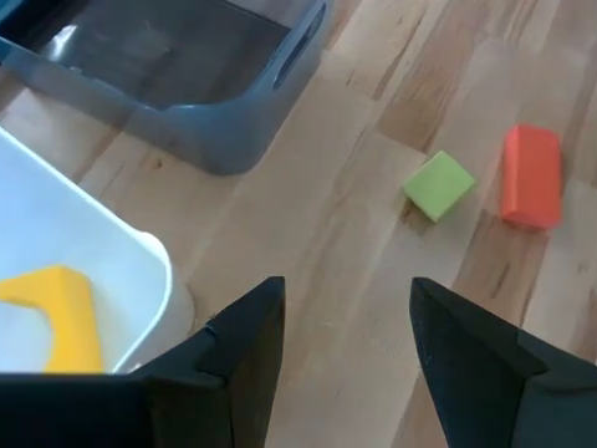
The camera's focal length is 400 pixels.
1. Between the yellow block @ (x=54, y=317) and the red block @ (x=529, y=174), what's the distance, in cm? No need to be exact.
I get 27 cm.
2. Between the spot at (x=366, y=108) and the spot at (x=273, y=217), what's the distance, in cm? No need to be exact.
I get 10 cm.
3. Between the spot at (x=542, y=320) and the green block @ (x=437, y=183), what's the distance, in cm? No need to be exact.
I get 10 cm.
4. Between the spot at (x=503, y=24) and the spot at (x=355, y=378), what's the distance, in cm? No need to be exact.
I get 28 cm.
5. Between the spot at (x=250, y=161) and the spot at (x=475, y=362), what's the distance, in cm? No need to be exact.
I get 19 cm.
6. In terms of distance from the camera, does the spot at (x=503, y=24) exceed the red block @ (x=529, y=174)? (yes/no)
yes
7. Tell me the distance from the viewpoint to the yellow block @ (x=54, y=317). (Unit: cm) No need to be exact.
20 cm or so.
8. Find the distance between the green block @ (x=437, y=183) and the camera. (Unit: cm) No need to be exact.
23 cm from the camera.
